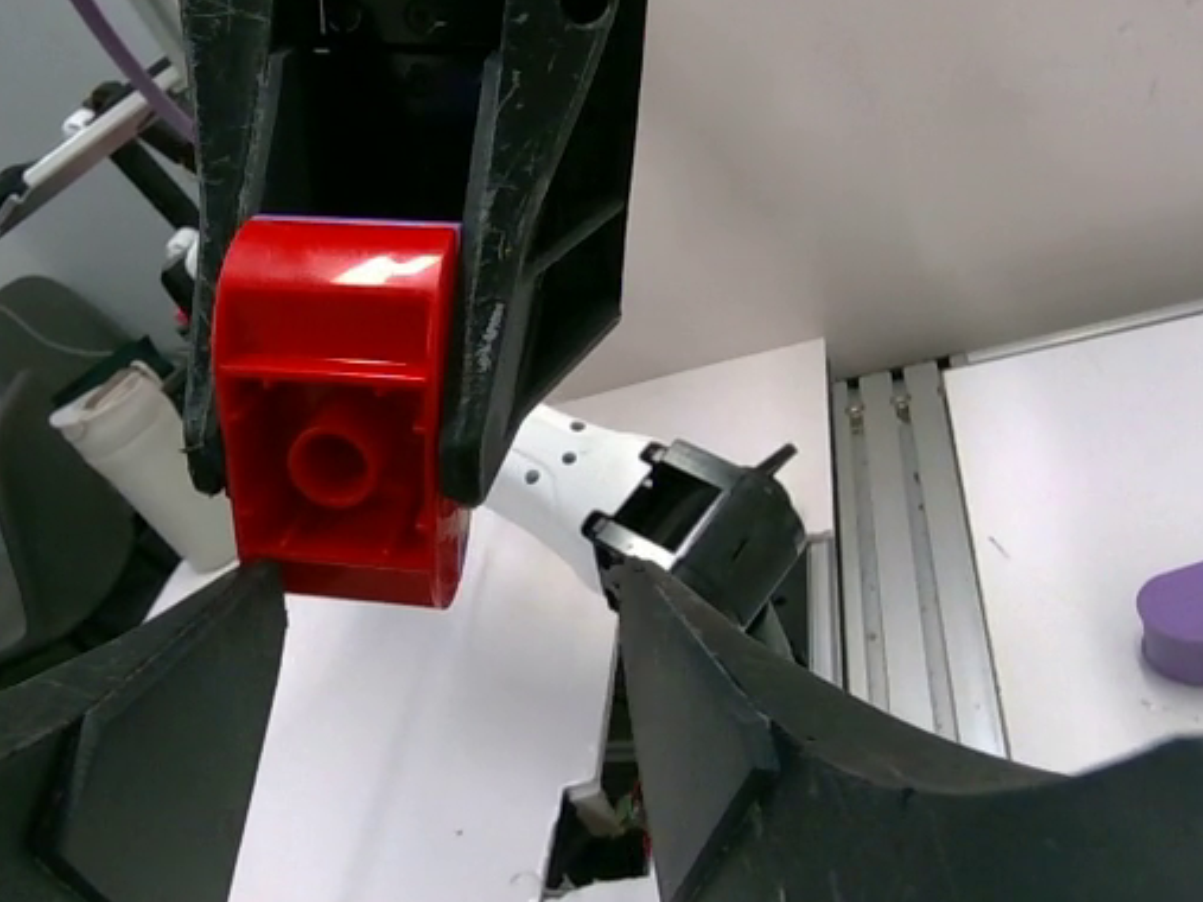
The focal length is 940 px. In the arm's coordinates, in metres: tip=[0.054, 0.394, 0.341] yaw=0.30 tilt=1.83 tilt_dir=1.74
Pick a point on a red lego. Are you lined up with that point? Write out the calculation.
Red lego: at (328, 342)
Where the gripper would land if it went straight down: (447, 580)
Gap right in the image ~ 0.003 m
Gap up in the image ~ 0.004 m
Image right, in the arm's axes = (cos(yaw), sin(yaw)) = (cos(0.30), sin(0.30)) = (0.955, 0.296)
Image up, in the arm's axes = (-sin(yaw), cos(yaw)) = (-0.296, 0.955)
Move = gap right * image right + gap up * image up = 0.003 * (0.955, 0.296) + 0.004 * (-0.296, 0.955) = (0.002, 0.005) m
New position = tip + move = (0.054, 0.394) + (0.002, 0.005) = (0.056, 0.399) m
Distance to move = sqrt(0.002**2 + 0.005**2) = 0.005 m
Lined up (within 0.02 m)? 0.005 < 0.02, so yes
